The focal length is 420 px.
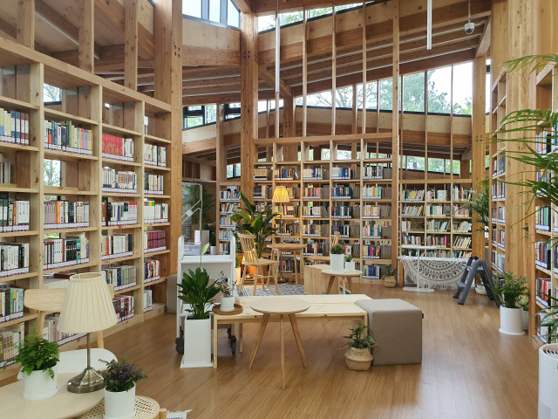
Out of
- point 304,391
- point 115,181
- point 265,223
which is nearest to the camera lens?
point 304,391

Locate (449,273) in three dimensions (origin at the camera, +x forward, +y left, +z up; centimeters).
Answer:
(735, -295, -111)

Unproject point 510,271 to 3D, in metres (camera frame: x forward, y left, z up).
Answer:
(5.65, -3.08, -0.82)

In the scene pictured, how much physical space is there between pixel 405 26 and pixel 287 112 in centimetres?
361

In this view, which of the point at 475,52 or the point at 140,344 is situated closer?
the point at 140,344

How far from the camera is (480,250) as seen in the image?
30.2 feet

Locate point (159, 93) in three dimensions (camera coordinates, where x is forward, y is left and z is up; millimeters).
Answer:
(5793, 1635, 1575)

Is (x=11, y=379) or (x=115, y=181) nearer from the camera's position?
(x=11, y=379)

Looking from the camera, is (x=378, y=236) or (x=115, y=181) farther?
(x=378, y=236)

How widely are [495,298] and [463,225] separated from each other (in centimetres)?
375

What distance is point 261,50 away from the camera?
8688 millimetres

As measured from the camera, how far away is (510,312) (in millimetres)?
4750

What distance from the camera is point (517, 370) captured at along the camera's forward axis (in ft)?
12.0

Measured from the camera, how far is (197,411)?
9.41 ft

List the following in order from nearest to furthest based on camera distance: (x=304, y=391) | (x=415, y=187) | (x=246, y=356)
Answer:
(x=304, y=391)
(x=246, y=356)
(x=415, y=187)

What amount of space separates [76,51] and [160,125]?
6.26 feet

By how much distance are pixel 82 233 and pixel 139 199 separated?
93 centimetres

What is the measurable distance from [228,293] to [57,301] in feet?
4.57

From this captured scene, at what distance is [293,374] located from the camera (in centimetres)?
356

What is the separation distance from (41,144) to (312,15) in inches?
289

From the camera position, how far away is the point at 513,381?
3408 mm

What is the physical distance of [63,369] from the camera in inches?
95.5

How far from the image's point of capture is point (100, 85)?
4496 mm
